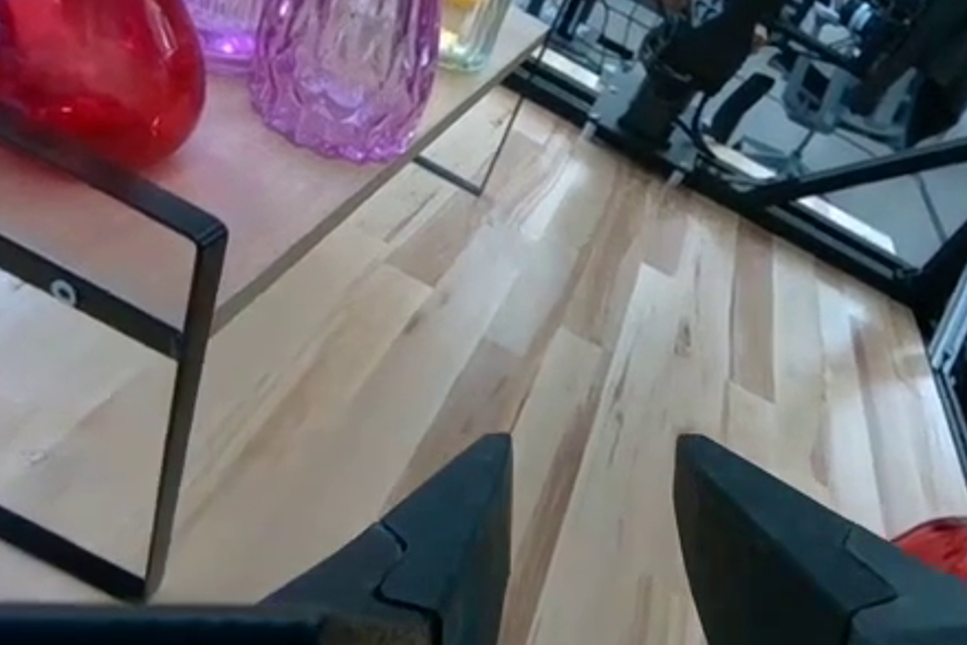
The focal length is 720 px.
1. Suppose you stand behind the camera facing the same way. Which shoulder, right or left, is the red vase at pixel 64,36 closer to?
Left
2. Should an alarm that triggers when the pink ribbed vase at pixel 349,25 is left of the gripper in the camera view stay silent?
No
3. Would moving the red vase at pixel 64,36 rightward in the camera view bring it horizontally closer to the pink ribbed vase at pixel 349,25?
Yes
